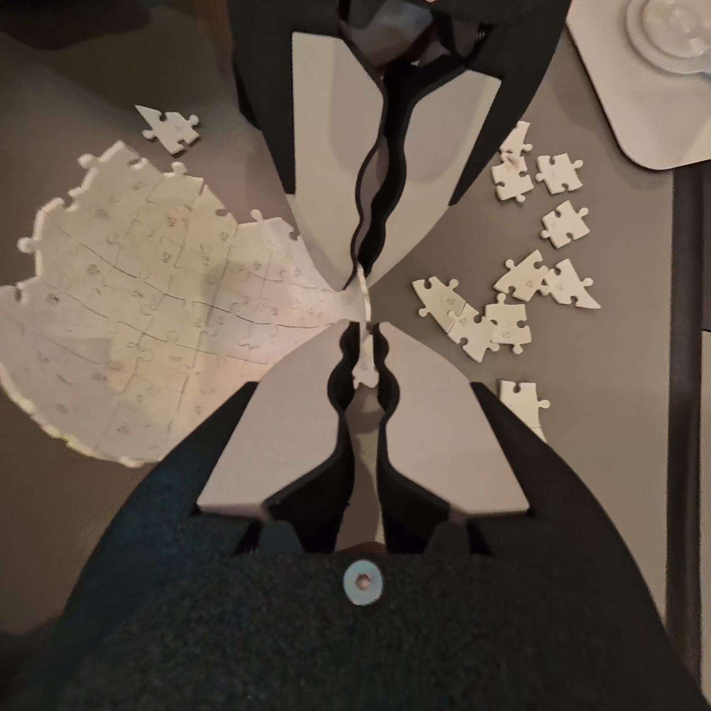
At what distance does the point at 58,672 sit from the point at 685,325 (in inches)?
13.13

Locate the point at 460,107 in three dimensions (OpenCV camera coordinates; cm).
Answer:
(3.3, -7.8, 10.3)

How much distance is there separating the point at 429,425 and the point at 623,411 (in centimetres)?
21.0

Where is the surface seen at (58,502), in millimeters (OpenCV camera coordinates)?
(-166, 82, 192)

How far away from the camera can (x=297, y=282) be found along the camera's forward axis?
0.194 metres

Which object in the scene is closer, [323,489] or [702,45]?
[323,489]

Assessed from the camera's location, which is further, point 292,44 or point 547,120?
point 547,120

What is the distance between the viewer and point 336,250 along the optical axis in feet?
0.430

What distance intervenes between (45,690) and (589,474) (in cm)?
25.3

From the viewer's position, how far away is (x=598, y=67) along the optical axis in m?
0.253

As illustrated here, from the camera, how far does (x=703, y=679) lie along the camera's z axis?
191 millimetres

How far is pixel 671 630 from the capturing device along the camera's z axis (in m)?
0.195

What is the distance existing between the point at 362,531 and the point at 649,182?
32.5cm

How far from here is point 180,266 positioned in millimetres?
183

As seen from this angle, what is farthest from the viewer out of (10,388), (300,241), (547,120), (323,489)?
(547,120)

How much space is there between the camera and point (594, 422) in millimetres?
213

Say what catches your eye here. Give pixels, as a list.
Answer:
- clear plastic tray (639, 99)

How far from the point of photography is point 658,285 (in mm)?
230
